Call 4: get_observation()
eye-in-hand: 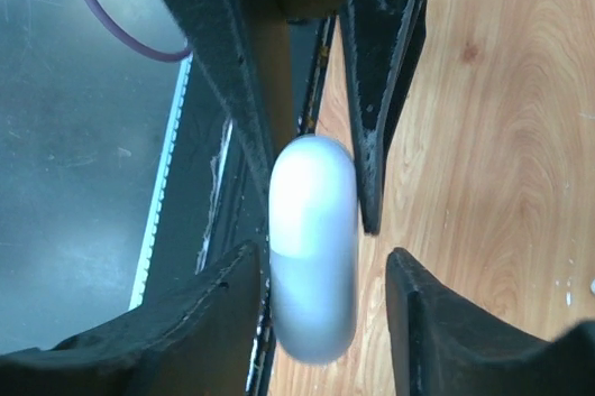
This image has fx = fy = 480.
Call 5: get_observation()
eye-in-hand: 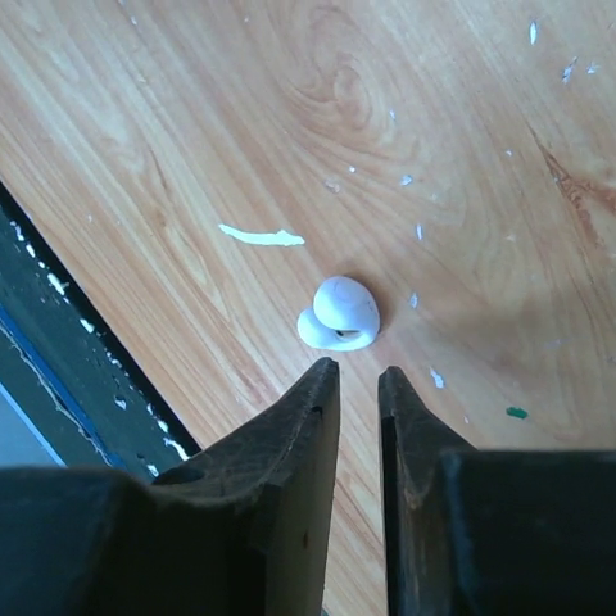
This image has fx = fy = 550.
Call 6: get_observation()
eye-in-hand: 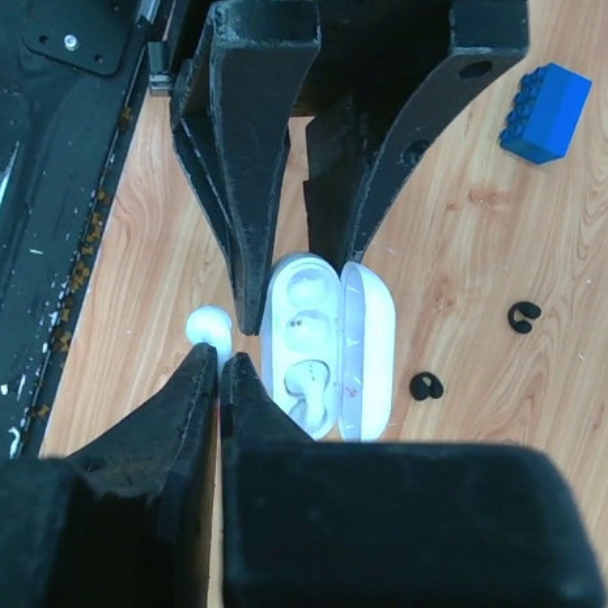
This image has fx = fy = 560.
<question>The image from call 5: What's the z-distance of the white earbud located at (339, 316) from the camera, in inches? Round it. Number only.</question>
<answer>6</answer>
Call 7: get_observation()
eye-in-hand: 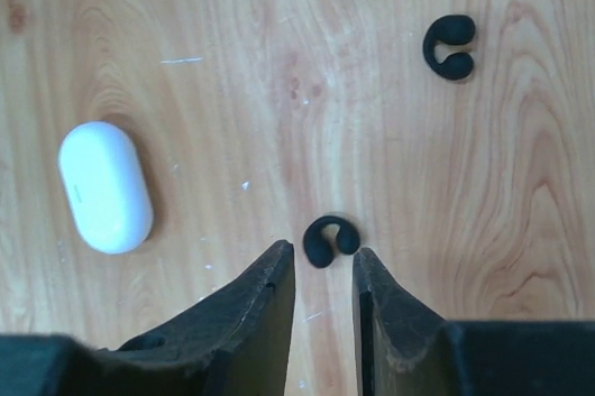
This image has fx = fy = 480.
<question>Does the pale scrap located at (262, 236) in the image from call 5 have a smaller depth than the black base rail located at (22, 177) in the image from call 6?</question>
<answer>yes</answer>
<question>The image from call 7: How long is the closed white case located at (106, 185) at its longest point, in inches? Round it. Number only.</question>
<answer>3</answer>
